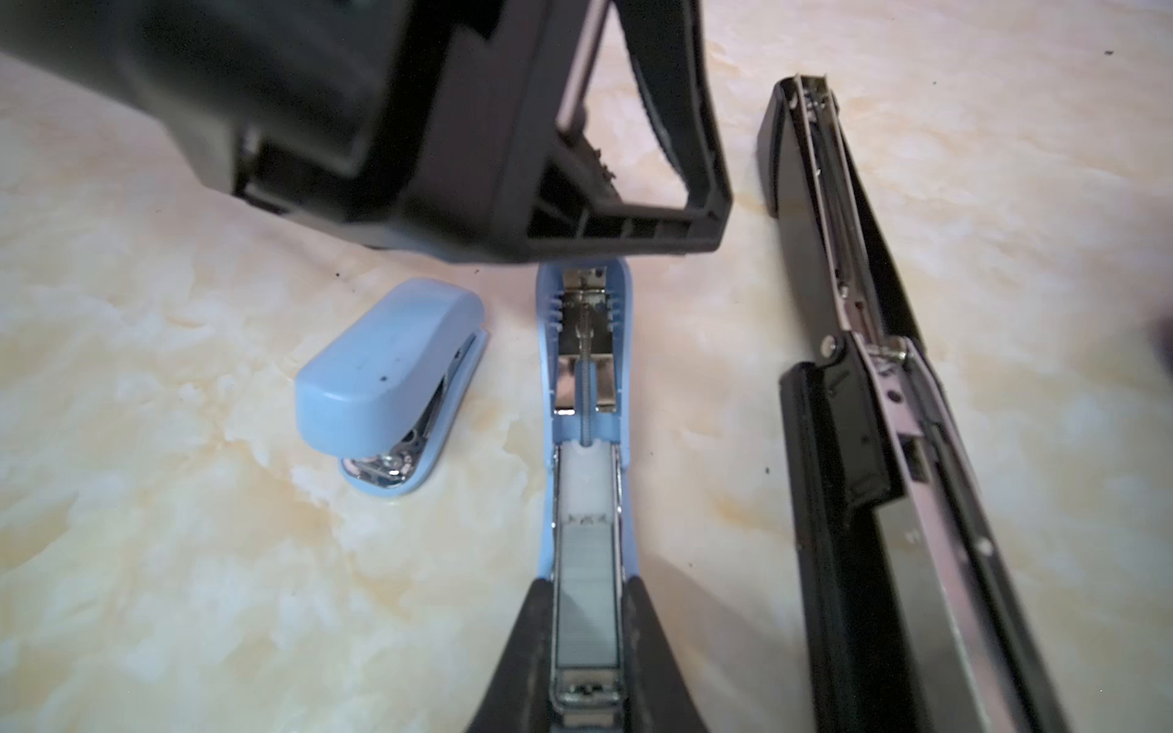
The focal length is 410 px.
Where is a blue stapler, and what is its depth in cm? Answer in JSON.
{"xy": [380, 388], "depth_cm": 9.4}
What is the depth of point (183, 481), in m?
0.122
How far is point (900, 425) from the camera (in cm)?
9.9
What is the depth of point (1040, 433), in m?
0.129
